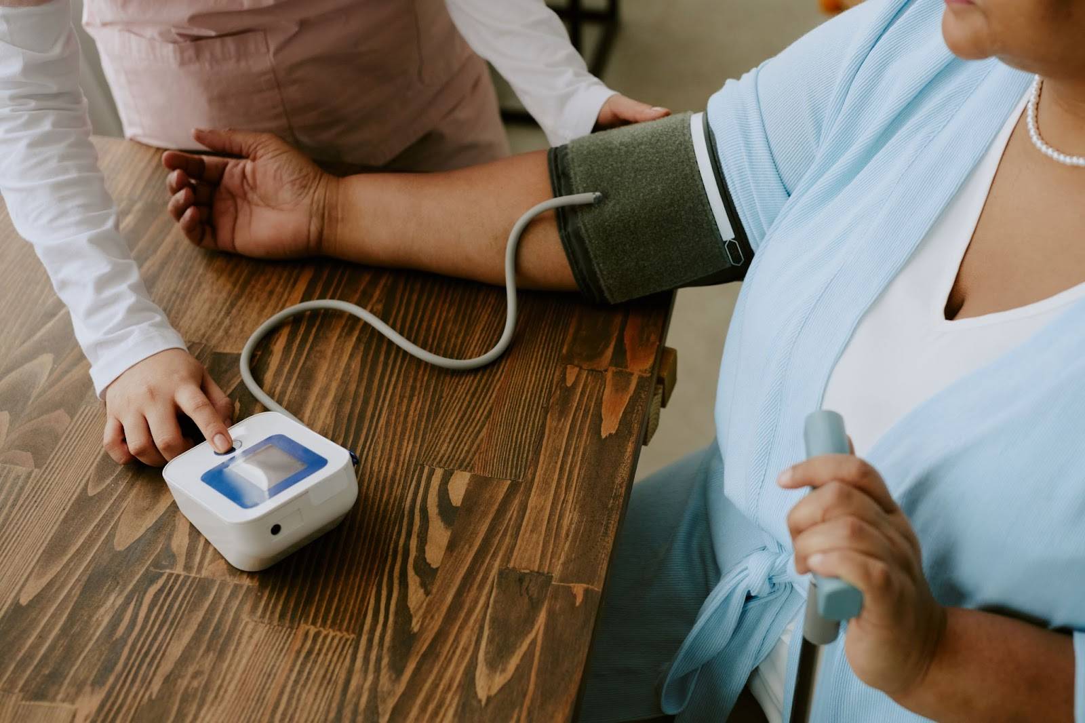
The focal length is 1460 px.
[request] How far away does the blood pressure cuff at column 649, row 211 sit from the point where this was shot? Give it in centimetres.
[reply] 123.3 cm
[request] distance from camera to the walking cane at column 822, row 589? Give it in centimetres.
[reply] 91.0 cm
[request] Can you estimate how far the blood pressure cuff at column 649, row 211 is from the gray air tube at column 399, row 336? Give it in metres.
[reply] 0.235 m
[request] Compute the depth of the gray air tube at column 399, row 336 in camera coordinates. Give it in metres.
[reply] 1.218 m
